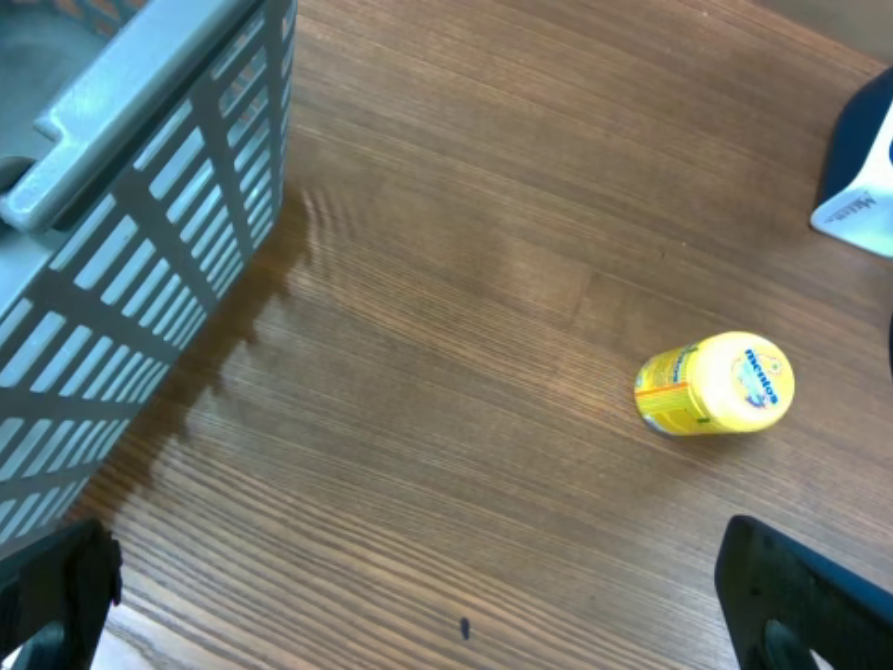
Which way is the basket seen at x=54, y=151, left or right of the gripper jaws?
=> Left
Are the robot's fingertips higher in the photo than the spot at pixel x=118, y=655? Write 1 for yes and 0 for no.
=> 1
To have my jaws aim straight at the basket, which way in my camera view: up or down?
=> Up
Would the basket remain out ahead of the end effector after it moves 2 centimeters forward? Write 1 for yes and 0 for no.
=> 1
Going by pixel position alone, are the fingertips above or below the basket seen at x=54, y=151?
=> Below
